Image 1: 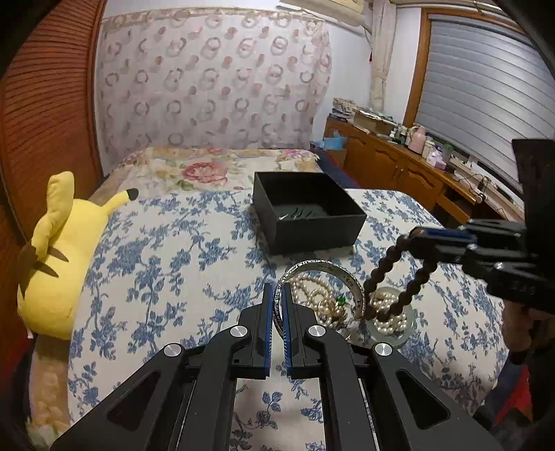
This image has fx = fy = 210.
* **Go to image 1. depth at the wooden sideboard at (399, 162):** 136 centimetres
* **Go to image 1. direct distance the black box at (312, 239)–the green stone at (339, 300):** 8 centimetres
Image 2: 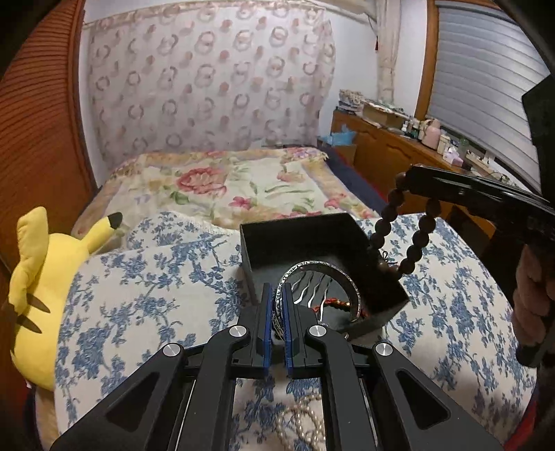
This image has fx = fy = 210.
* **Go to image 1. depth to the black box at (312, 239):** 27 centimetres
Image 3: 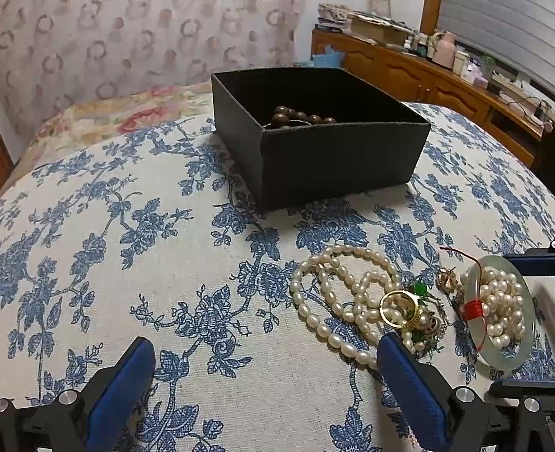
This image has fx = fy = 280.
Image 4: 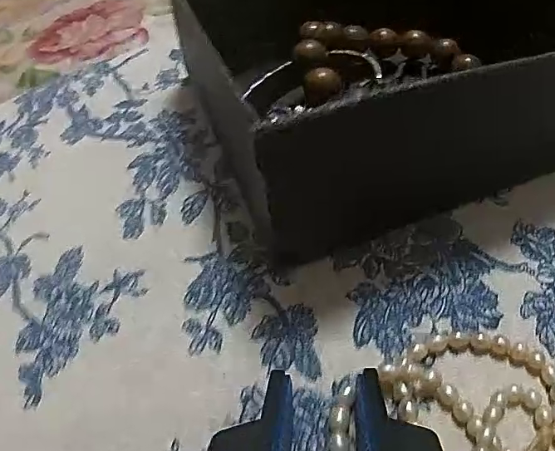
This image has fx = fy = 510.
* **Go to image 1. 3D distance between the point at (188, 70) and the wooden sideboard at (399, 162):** 195 centimetres
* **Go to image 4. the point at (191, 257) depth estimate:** 16 centimetres
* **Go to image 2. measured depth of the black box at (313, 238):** 25 centimetres
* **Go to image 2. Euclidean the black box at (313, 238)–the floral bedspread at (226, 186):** 76 centimetres
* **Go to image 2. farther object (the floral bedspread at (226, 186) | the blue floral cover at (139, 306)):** The floral bedspread
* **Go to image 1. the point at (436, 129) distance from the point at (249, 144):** 185 centimetres
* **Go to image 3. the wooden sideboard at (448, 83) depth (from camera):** 109 centimetres
